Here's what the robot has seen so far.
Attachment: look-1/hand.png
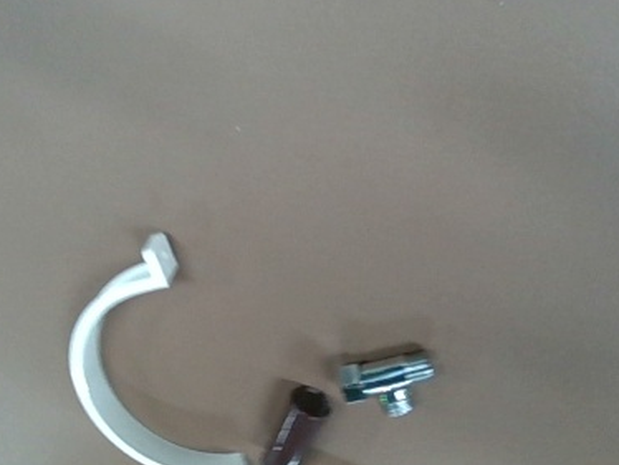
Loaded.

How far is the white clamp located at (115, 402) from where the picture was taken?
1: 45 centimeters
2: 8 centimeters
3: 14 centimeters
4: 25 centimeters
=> 1
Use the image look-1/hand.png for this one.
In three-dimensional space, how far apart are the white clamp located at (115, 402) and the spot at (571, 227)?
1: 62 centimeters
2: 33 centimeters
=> 2
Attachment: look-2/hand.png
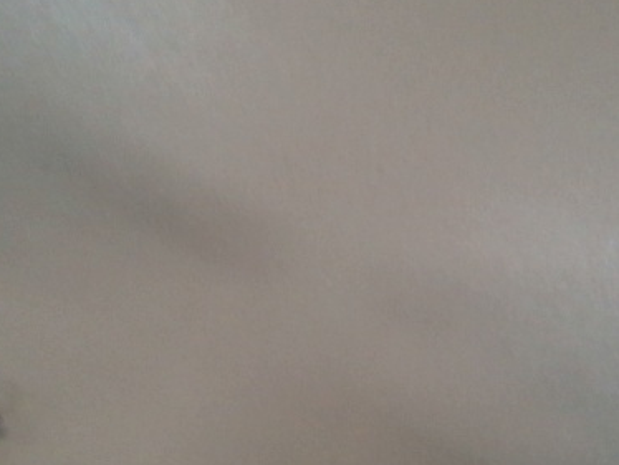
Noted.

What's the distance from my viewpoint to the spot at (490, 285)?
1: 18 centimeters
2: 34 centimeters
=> 2
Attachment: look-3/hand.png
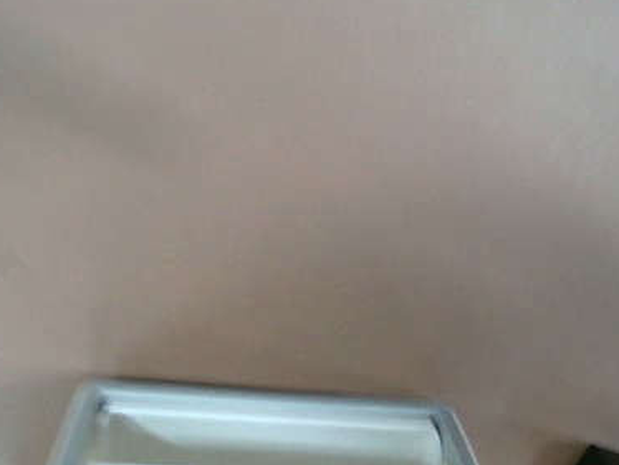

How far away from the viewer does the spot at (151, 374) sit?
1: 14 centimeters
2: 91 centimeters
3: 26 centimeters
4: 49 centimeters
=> 4
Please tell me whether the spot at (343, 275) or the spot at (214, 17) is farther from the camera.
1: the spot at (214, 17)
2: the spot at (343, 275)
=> 2
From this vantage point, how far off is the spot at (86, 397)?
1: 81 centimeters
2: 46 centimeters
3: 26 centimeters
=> 2
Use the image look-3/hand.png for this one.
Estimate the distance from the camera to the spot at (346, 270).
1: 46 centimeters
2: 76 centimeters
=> 1
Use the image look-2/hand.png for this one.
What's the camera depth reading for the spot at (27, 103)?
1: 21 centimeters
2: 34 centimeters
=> 2
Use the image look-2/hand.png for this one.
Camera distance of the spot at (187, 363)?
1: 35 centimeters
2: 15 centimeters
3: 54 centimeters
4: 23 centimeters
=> 1
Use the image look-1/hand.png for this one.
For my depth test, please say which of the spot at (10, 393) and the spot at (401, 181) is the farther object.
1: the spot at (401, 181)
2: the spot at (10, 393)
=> 2
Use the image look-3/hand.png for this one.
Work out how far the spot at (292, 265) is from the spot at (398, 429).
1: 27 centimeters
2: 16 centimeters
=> 2
